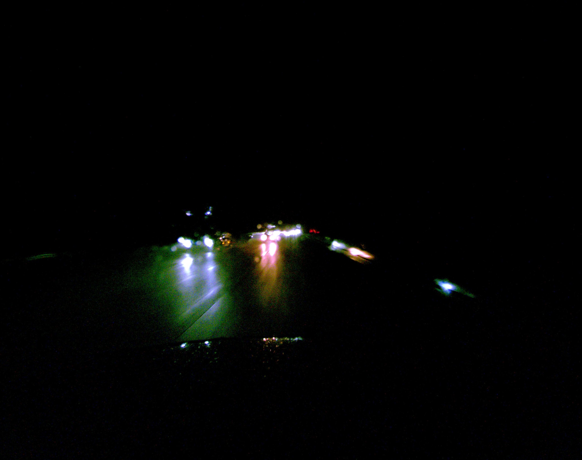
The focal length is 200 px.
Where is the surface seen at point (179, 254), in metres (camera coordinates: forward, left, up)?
(16.18, 8.88, -1.78)

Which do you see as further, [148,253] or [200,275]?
[148,253]

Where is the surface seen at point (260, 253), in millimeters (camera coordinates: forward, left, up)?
(15465, 2424, -1607)

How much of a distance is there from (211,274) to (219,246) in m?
10.6

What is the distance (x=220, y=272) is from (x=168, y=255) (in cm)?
989

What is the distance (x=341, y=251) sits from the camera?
41.5 ft

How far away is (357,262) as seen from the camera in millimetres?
9448

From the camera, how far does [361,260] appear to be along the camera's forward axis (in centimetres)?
910

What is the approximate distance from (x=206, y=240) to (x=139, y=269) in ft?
23.9

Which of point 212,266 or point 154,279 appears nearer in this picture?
point 154,279

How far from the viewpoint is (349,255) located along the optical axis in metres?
10.9

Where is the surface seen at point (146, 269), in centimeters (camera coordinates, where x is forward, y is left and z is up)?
(984, 702, -180)

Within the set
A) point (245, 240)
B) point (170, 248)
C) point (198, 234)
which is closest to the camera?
point (198, 234)

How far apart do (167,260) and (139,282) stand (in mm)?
6006

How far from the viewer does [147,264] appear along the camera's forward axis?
11626mm

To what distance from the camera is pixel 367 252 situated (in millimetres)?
8489

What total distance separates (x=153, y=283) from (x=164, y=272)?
199cm

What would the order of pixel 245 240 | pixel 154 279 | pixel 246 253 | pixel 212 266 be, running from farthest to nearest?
pixel 245 240, pixel 246 253, pixel 212 266, pixel 154 279

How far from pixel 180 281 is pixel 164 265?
4982 millimetres

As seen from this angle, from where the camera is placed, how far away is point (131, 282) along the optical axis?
23.7 feet

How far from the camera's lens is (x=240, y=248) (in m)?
20.7

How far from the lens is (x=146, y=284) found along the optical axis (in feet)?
22.5

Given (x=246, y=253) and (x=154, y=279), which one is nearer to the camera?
(x=154, y=279)
